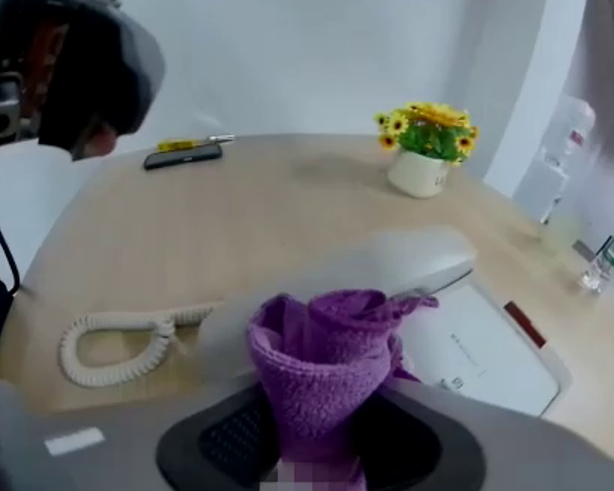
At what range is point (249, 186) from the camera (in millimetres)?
376

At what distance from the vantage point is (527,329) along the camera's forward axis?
0.107 metres

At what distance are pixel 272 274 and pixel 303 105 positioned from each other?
0.611 meters

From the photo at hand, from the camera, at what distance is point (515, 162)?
33.69 inches

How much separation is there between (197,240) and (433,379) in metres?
0.271

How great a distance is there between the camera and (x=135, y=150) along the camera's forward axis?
0.525m

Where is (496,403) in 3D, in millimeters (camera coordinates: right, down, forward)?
(105, 87, 84)

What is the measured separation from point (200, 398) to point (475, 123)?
1.208 m

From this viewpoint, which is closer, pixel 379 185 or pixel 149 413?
pixel 149 413

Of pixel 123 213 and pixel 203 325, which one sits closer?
pixel 203 325

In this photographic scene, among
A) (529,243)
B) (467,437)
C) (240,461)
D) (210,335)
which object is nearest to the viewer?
(467,437)

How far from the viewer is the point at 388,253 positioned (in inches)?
5.27

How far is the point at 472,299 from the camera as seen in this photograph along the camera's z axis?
0.132 meters

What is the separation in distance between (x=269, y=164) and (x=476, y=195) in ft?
1.580

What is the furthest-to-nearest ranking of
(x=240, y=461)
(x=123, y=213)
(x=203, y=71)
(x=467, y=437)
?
(x=203, y=71) → (x=123, y=213) → (x=240, y=461) → (x=467, y=437)

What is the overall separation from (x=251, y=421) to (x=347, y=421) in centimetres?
3.6

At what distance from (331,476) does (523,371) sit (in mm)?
127

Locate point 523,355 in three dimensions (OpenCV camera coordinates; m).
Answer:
(0.137, 0.067, 0.097)

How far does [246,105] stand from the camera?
0.584m

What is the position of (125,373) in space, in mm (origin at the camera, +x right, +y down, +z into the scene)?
(-136, 90, 128)

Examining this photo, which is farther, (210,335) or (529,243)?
(529,243)

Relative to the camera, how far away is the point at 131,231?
269 mm

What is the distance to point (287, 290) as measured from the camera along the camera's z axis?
0.128 m
